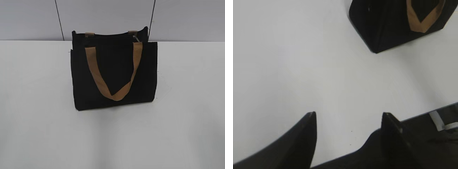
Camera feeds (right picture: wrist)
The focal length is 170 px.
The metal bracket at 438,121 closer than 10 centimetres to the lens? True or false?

False

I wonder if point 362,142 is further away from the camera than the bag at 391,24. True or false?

False

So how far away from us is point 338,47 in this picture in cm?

43 centimetres or so.

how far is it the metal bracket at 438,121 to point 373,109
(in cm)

I get 14 centimetres.

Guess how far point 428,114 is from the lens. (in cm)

The depth is 36 centimetres.

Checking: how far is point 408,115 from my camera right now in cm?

Roughly 36 centimetres from the viewpoint.

